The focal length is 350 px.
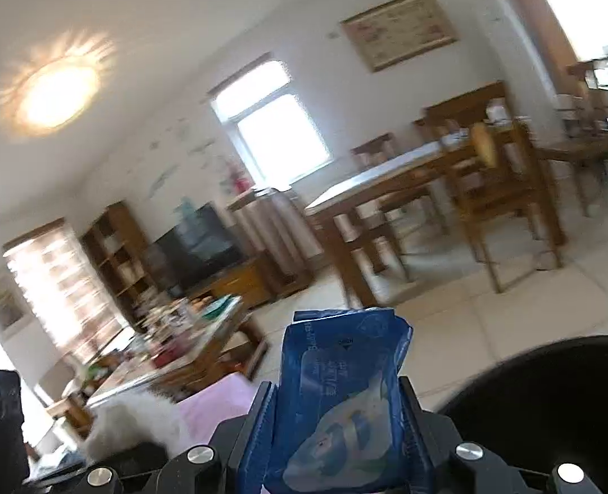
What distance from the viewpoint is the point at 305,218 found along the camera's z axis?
2535 millimetres

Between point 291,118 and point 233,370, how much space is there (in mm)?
2727

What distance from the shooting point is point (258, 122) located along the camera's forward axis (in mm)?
3821

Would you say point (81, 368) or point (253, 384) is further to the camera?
point (81, 368)

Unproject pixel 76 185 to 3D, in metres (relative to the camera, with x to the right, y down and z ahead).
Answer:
(-3.545, -1.117, 4.528)

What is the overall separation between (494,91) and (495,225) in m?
1.502

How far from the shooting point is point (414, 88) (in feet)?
10.728

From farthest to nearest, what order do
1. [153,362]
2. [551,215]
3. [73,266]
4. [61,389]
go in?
[73,266]
[61,389]
[153,362]
[551,215]

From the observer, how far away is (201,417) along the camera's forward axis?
1.742 feet

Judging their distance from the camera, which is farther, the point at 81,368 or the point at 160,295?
the point at 160,295

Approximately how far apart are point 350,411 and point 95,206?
221.43 inches

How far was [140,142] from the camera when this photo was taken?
420.3 cm

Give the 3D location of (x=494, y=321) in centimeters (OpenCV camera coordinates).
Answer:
(96.0, 34.7, 153.2)

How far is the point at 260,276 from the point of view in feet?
12.425

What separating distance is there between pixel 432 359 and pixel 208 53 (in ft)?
13.337

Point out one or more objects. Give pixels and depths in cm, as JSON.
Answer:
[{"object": "blue wrapper", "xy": [340, 407], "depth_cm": 10.9}]

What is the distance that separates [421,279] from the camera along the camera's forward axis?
2.446 meters

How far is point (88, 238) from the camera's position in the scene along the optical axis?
445.3cm
